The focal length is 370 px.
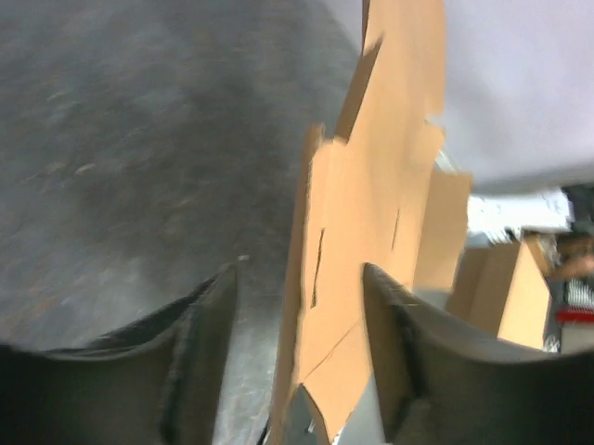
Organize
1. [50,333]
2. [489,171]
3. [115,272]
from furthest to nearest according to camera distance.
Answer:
[489,171] → [115,272] → [50,333]

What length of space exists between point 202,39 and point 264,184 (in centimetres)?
20.5

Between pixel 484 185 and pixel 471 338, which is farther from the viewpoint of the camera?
pixel 484 185

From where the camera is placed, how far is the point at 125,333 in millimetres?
79

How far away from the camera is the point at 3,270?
0.31 metres

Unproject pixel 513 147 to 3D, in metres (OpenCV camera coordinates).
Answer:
(0.452, -0.162, 0.771)

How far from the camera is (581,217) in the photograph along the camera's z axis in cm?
57.8

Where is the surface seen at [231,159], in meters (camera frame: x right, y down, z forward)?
(-0.092, -0.084, 0.476)

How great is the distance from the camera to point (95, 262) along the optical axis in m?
0.36

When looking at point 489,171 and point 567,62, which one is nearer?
point 567,62

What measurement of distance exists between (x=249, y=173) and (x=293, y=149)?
0.308 feet

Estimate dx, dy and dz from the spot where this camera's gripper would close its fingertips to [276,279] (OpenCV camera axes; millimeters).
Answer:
(-34, 57, 348)

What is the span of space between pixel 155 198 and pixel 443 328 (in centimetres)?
38.1

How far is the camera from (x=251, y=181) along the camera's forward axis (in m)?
0.49

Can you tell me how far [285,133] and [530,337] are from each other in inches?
24.80

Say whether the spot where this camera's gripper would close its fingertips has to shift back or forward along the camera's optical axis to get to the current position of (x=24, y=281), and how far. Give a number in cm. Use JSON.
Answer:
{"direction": "forward", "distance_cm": 17.1}

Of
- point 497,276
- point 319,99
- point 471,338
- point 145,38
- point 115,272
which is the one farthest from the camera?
point 497,276

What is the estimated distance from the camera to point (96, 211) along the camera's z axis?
1.198 ft

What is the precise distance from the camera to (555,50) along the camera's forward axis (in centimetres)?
59.4

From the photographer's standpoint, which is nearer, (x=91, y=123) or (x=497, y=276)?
(x=91, y=123)

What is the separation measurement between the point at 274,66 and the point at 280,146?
0.12 meters

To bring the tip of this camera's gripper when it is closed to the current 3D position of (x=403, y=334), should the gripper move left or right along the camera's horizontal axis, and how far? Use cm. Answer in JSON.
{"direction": "right", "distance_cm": 2.6}

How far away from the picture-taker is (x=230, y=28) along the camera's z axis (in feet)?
1.64

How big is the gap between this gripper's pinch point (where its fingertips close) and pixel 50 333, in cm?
30.1

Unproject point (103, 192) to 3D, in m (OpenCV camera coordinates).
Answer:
(-0.204, -0.032, 0.371)

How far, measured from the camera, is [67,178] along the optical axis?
13.84 inches

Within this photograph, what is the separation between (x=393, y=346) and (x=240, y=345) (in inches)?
15.24
